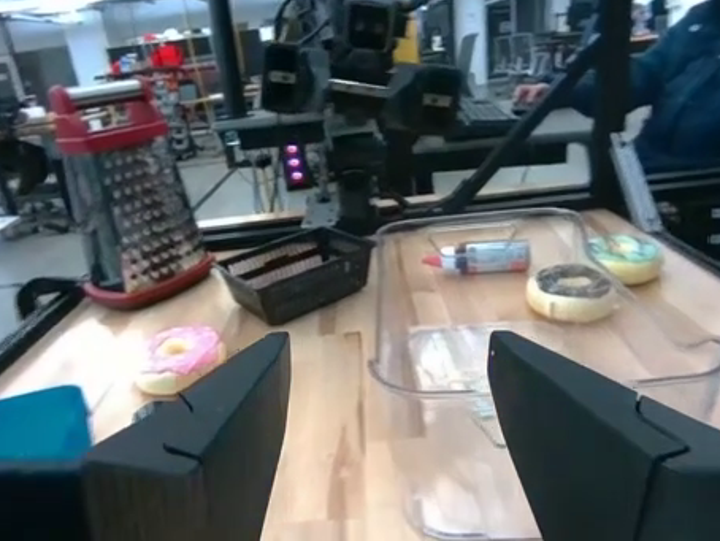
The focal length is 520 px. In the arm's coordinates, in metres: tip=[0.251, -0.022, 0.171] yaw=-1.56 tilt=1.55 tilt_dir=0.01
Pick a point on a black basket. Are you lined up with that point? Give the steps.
Black basket: pixel (283, 292)
Where the gripper would land if lowered vertically: below the picture
Offset right in the picture ≈ -0.094 m
Offset up in the picture ≈ 0.375 m
Picture right, in the arm's axes = (cos(yaw), sin(yaw)) = (cos(-1.56), sin(-1.56)) = (0.011, -1.000)
Picture up, in the arm's axes = (-sin(yaw), cos(yaw)) = (1.000, 0.011)
Move = offset right * picture right + offset up * picture up = -0.094 * (0.011, -1.000) + 0.375 * (1.000, 0.011) = (0.374, 0.098) m
Target = tip + move = (0.251, -0.022) + (0.374, 0.098) = (0.625, 0.076) m
Distance to move = sqrt(0.374^2 + 0.098^2) = 0.387 m
Lined up (within 0.02 m)? 0.387 >= 0.02, so no
